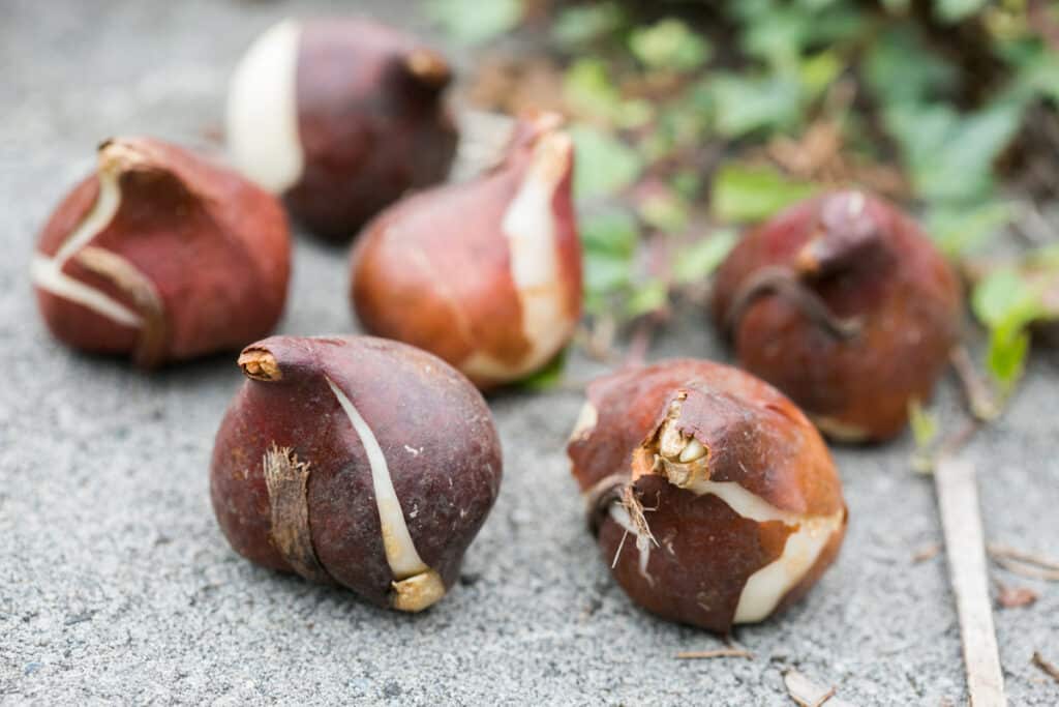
| the green leaf at (952, 146) physical width | 2.2cm. |
| longest extent of the thin stick at (716, 654) | 1.0cm. |
| sensor-to-thin stick at (716, 654) distance | 24.0cm. |
